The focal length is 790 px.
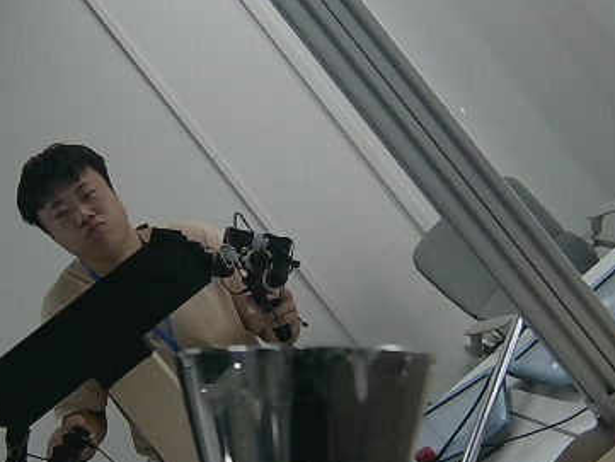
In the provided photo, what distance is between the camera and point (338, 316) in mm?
2670

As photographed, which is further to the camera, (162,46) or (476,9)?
(476,9)

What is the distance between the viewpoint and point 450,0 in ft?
9.42

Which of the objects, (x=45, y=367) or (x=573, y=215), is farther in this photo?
(x=573, y=215)

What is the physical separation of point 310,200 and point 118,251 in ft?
3.41

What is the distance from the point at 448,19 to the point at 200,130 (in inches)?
38.32

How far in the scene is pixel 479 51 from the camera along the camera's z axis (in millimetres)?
2870

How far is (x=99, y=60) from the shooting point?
2.62 metres

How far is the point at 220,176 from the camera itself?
8.686 feet

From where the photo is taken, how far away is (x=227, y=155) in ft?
8.73

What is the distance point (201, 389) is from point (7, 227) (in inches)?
100.42

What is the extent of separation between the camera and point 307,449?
130 mm

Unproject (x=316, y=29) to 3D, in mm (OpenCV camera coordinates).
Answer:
(7, -183, 729)

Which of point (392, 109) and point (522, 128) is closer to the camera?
point (392, 109)

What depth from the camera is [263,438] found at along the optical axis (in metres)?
0.13

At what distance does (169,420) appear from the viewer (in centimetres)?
128.6

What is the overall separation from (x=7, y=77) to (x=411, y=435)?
2.67m

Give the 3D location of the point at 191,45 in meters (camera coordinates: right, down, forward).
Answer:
(-0.393, -0.630, 2.677)

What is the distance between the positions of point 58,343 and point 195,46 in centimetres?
163.0

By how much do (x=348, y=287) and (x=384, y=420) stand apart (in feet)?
8.41

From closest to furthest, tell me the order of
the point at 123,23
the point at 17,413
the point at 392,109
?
the point at 392,109 < the point at 17,413 < the point at 123,23

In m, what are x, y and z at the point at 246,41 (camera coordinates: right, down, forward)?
(-0.210, -0.646, 2.711)

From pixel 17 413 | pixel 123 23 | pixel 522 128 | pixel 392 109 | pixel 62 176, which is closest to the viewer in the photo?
pixel 392 109
